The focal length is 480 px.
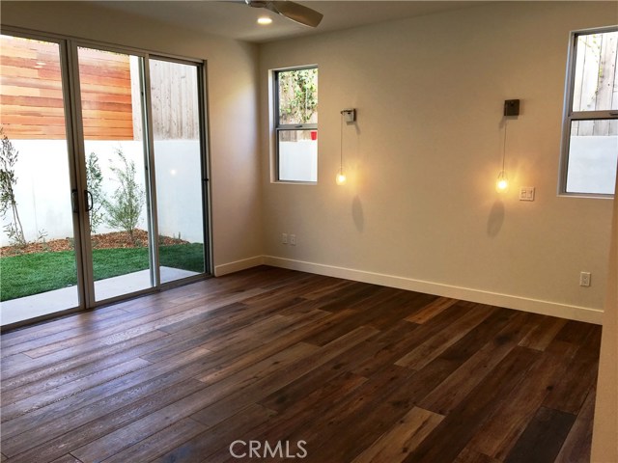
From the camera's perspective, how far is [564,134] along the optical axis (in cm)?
391

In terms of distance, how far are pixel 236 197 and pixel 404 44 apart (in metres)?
2.47

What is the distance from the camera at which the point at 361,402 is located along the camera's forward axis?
2701 millimetres

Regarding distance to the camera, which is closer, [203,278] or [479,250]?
[479,250]

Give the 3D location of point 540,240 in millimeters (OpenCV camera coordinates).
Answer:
(1976, 78, 4066)

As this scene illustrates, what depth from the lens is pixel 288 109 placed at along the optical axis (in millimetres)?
5629

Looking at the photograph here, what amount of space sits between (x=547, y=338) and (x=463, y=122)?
1.97 m

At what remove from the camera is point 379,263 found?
5.06 metres

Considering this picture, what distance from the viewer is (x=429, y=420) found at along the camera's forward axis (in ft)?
8.28

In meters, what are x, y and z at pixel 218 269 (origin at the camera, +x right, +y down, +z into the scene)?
(-1.04, 0.44, 5.48)

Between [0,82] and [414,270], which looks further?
[414,270]

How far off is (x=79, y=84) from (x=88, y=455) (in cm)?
308

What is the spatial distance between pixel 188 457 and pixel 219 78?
4.07m

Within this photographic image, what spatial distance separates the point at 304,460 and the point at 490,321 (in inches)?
92.4

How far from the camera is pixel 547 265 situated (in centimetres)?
406

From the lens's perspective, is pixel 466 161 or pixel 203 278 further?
pixel 203 278

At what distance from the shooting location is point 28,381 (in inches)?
116

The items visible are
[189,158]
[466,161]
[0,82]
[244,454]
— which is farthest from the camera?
[189,158]

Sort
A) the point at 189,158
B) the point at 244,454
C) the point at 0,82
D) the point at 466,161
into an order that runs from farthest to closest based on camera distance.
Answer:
the point at 189,158, the point at 466,161, the point at 0,82, the point at 244,454

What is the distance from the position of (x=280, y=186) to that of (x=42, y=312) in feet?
9.28

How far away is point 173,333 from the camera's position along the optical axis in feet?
12.3

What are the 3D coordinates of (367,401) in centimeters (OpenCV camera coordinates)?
(33, 97, 271)

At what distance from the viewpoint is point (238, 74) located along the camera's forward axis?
541 cm
